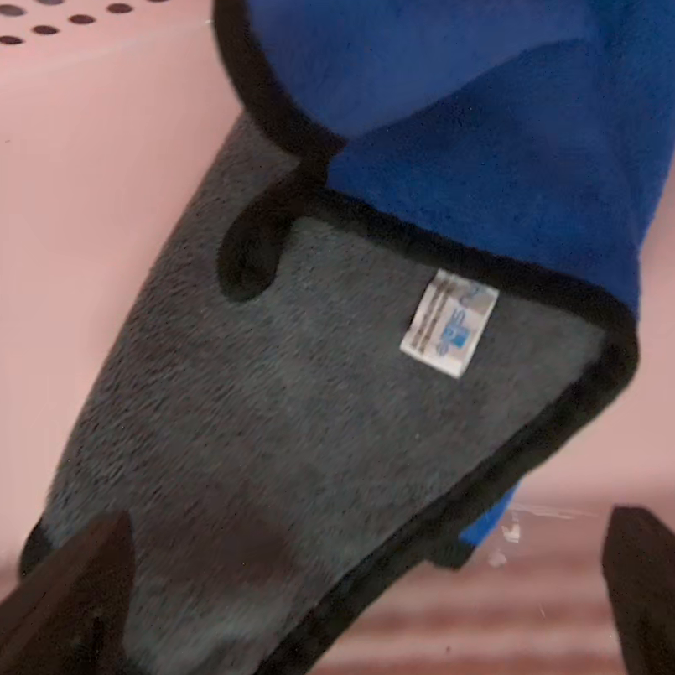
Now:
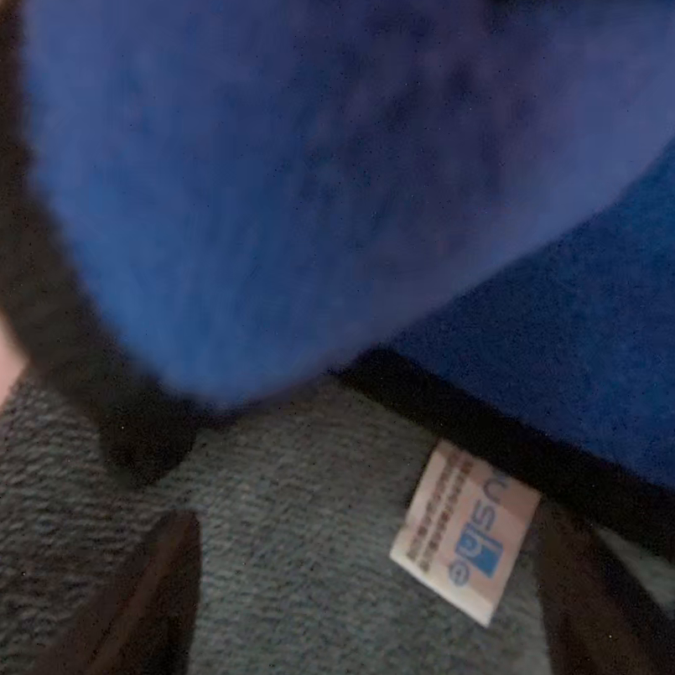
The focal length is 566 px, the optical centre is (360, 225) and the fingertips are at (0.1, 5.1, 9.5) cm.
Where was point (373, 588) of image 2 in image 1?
[391, 378]
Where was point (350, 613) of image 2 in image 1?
[377, 395]
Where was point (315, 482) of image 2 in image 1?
[352, 312]
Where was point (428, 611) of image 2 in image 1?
[427, 386]
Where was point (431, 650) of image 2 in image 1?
[429, 408]
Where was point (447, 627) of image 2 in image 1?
[439, 392]
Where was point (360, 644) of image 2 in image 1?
[383, 414]
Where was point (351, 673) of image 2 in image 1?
[378, 433]
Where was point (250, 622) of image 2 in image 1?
[311, 401]
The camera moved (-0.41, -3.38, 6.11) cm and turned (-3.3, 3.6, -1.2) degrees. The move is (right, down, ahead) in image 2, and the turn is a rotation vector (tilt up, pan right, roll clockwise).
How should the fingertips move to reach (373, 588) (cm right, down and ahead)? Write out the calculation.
Match in image 1: (391, 378)
Lens distortion: small
With the camera's turn undone = (391, 378) rotated by (3.3, -3.6, 1.2) degrees = (352, 344)
Shift in y = 344 − 588 = -244 px
Pixels from centre = 344 − 225 = 119 px
Depth = (focal length × move down − pixels from centre × move ahead) ÷ shift = (566 × (-3.38) − 119 × 6.11) ÷ (-244) = (-1913.08 − 727.09) ÷ (-244) = -2640.17 ÷ (-244) = 10.8 cm
Right of the camera ≈ 0.2 cm
Down from the camera ≈ 6.5 cm
From the fingertips = (right, down, depth) − fingertips = (0.2, 6.5, 10.8) − (0.1, 5.1, 9.5) = (0.1, 1.4, 1.3) cm
If I closed now, would that point be between the fingertips? no
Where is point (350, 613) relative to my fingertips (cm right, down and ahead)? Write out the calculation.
Match in image 1: (377, 395)
Lens distortion: small
With the camera's turn undone = (377, 395) rotated by (3.3, -3.6, 1.2) degrees = (338, 360)
Shift in y = 360 − 613 = -253 px
Pixels from centre = 360 − 225 = 135 px
Depth = (focal length × move down − pixels from centre × move ahead) ÷ shift = (566 × (-3.38) − 135 × 6.11) ÷ (-253) = (-1913.08 − 824.85) ÷ (-253) = -2737.93 ÷ (-253) = 10.8 cm
Right of the camera ≈ -0.2 cm
Down from the camera ≈ 6.9 cm
From the fingertips = (right, down, depth) − fingertips = (-0.2, 6.9, 10.8) − (0.1, 5.1, 9.5) = (-0.3, 1.8, 1.3) cm
If I closed now, would that point be between the fingertips? no
